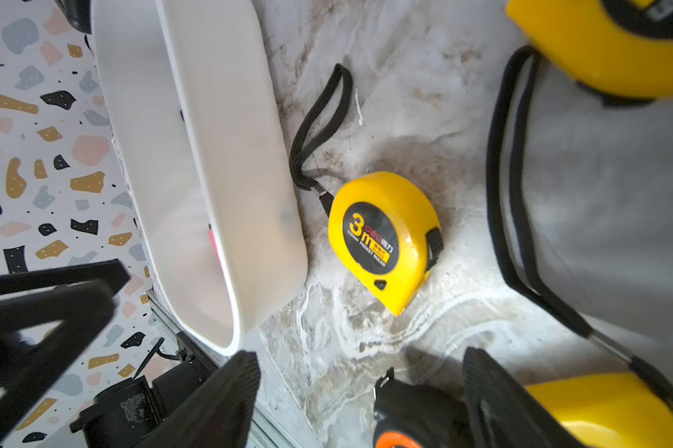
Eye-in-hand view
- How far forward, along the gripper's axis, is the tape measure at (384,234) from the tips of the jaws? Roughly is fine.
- That'd be 4 cm.
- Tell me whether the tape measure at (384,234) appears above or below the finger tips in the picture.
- The tape measure at (384,234) appears above the finger tips in the picture.
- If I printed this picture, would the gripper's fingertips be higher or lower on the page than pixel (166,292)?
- The gripper's fingertips are lower in the picture.
